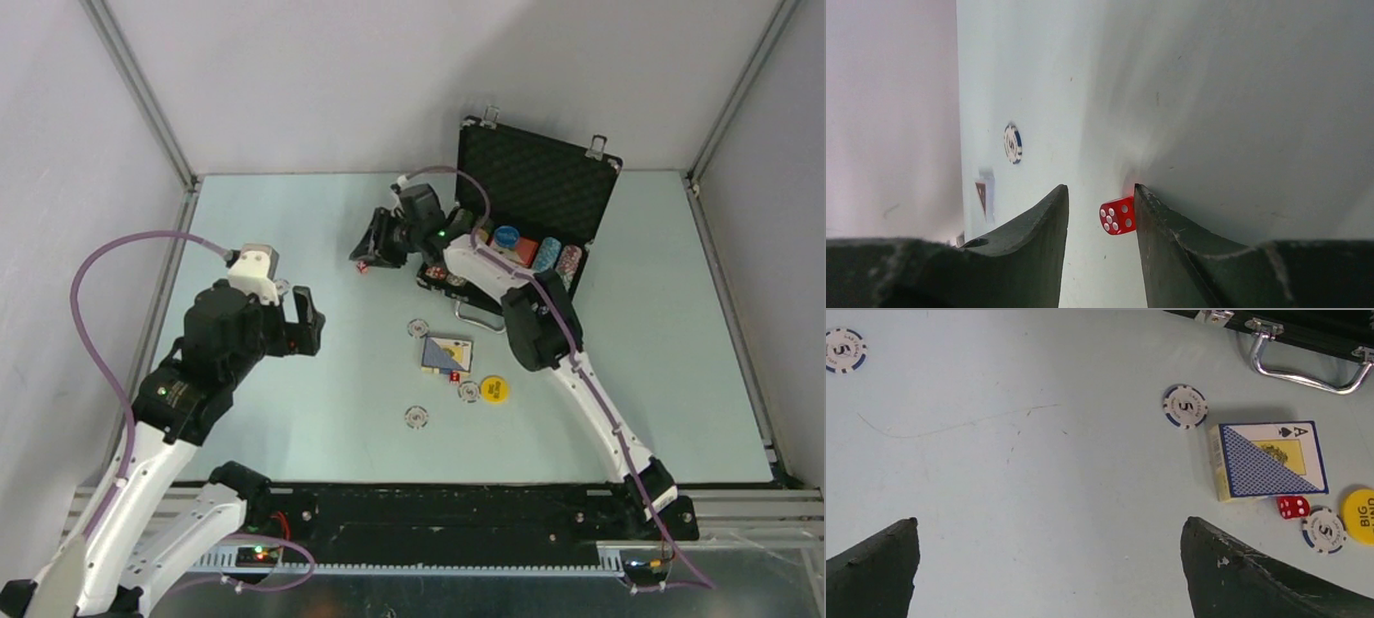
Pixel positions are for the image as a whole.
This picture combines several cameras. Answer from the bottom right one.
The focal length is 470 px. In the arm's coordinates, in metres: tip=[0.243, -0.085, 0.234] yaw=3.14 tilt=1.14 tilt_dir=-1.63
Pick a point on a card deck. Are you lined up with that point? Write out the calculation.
Card deck: at (1271, 459)
Where the gripper would land if it went straight down: (1017, 570)
Error right in the image ≈ 0.212 m
Error up in the image ≈ 0.090 m
Image right, in the arm's axes = (cos(yaw), sin(yaw)) = (cos(3.14), sin(3.14)) = (-1.000, 0.002)
Image up, in the arm's axes = (-sin(yaw), cos(yaw)) = (-0.002, -1.000)
Move = error right · image right + error up · image up = 0.212 · (-1.000, 0.002) + 0.090 · (-0.002, -1.000) = (-0.212, -0.090) m
New position = tip + move = (0.243, -0.085) + (-0.212, -0.090) = (0.031, -0.175) m
Length of the move = √((-0.212)² + (-0.090)²) = 0.230 m
Lined up (within 0.02 m)? 0.230 ≥ 0.02, so no
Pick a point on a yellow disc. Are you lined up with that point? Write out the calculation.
Yellow disc: at (1366, 514)
Where the gripper would land if it went straight down: (1017, 570)
Error right in the image ≈ 0.307 m
Error up in the image ≈ 0.047 m
Image right, in the arm's axes = (cos(yaw), sin(yaw)) = (cos(3.14), sin(3.14)) = (-1.000, 0.002)
Image up, in the arm's axes = (-sin(yaw), cos(yaw)) = (-0.002, -1.000)
Move = error right · image right + error up · image up = 0.307 · (-1.000, 0.002) + 0.047 · (-0.002, -1.000) = (-0.307, -0.046) m
New position = tip + move = (0.243, -0.085) + (-0.307, -0.046) = (-0.064, -0.131) m
Length of the move = √((-0.307)² + (-0.046)²) = 0.310 m
Lined up (within 0.02 m)? 0.310 ≥ 0.02, so no
